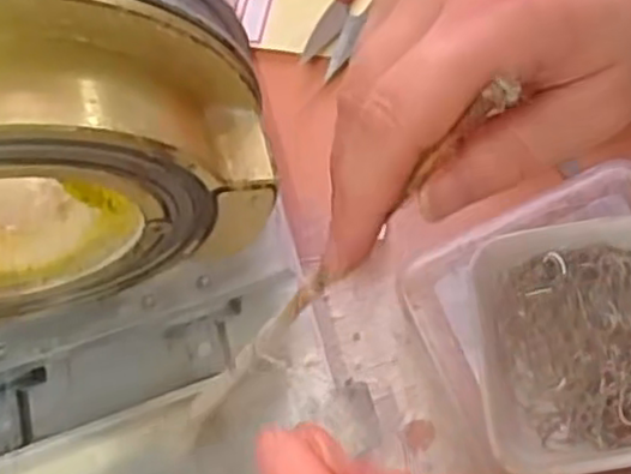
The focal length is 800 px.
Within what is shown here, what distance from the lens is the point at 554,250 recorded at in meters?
0.284

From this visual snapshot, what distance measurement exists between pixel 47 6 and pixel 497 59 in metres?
0.098

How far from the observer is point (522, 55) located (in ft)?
0.619

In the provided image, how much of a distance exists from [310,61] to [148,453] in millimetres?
167

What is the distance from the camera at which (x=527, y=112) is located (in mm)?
204

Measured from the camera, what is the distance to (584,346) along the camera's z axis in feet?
0.902

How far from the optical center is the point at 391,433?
0.992ft

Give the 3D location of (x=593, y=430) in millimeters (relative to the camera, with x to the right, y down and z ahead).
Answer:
(95, 66, 269)

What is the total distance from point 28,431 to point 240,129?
16.0 centimetres

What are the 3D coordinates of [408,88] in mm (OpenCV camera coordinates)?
(23, -37, 195)

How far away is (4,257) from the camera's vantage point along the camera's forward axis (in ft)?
0.703

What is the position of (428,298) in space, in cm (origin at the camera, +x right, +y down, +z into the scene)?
(4.5, 2.3, 31.2)

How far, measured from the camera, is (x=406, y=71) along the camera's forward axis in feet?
0.645

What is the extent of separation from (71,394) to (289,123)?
13.2 centimetres

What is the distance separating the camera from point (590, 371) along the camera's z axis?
273 mm

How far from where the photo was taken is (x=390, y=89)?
0.647ft
